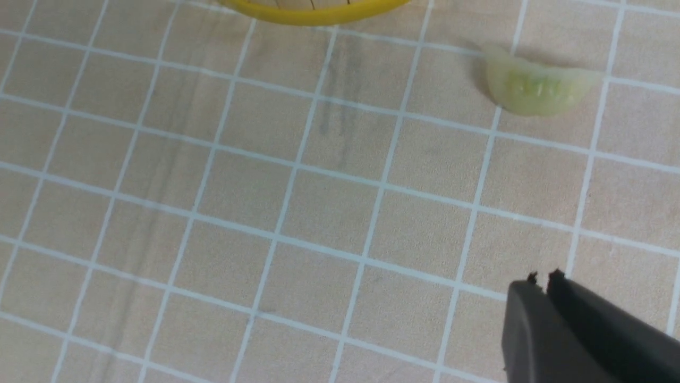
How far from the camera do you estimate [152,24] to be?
0.290 metres

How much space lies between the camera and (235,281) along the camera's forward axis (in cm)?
25.4

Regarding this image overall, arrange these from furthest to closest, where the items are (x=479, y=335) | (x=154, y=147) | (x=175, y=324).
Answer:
(x=154, y=147) > (x=175, y=324) > (x=479, y=335)

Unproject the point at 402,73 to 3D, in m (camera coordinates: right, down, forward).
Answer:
(0.029, -0.069, 0.262)

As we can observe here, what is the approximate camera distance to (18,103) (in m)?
0.294

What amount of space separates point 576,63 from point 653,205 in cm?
8.0

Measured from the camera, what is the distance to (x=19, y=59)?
29.9 cm

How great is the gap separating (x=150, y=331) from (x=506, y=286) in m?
0.184

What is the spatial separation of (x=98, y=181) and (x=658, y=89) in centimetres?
30.2

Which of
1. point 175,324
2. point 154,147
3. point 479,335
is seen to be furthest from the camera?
point 154,147

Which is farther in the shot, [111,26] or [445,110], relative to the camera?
[111,26]

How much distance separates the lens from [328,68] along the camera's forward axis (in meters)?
0.269

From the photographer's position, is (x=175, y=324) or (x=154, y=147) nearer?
(x=175, y=324)

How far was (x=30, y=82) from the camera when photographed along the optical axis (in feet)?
0.968

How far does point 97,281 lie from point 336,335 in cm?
13.5

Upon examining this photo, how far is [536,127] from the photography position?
0.807ft

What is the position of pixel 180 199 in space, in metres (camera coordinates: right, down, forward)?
(-0.094, -0.001, 0.267)

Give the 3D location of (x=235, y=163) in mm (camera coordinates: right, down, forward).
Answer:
(-63, -20, 266)

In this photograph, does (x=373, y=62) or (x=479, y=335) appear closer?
(x=479, y=335)

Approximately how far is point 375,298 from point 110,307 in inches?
5.67

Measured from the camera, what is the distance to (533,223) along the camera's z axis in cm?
23.7

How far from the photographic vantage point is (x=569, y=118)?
24.4cm

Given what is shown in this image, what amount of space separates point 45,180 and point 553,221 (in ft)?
0.920
